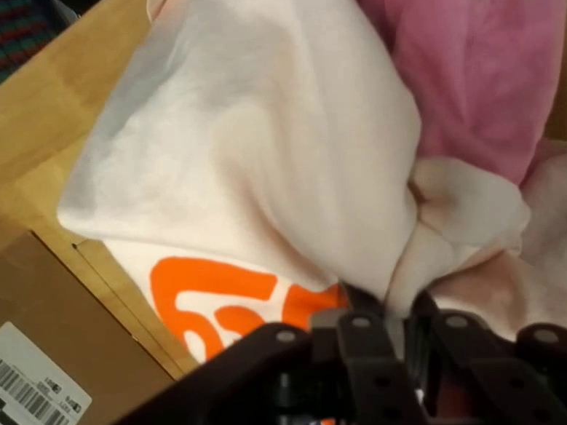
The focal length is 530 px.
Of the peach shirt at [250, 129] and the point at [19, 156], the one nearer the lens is the peach shirt at [250, 129].
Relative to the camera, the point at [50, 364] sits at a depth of 46.1 cm.
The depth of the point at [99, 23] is 38.2 cm.
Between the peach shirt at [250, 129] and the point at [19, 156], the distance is 38.4 cm.
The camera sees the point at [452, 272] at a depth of 16.3 cm.
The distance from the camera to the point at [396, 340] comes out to 15.2 cm.
